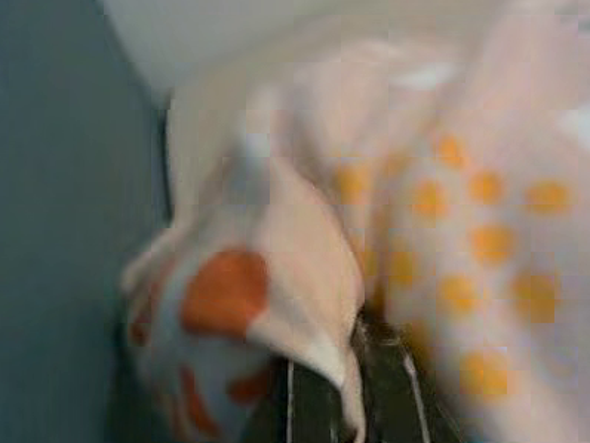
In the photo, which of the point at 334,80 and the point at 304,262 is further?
the point at 334,80

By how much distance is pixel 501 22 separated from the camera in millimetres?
151

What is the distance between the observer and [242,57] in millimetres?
904

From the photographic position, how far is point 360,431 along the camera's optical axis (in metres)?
0.076

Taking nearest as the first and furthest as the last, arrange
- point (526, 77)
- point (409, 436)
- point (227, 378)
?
point (409, 436) → point (227, 378) → point (526, 77)

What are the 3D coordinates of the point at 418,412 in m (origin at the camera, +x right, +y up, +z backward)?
(0.015, -0.024, -0.073)

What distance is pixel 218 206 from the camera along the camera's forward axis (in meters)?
0.127

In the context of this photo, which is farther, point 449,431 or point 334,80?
point 334,80

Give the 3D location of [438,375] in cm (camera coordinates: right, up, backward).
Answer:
(2.1, -2.3, -8.7)

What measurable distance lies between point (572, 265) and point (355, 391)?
42 millimetres

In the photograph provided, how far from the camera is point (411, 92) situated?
137 mm

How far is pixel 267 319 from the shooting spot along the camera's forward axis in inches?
3.48

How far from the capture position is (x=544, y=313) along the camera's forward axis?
9.2cm

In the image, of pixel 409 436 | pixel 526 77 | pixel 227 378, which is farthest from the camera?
pixel 526 77

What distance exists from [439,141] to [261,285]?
0.157 feet

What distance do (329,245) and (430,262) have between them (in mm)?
17

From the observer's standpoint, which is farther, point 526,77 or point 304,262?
point 526,77

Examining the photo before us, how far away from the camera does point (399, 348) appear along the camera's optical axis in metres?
0.085

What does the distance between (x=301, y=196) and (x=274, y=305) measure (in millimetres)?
28

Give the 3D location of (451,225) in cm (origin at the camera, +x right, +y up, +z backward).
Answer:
(2.6, -0.1, -10.2)

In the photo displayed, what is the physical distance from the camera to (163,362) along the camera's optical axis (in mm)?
109

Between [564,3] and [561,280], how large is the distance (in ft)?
0.303
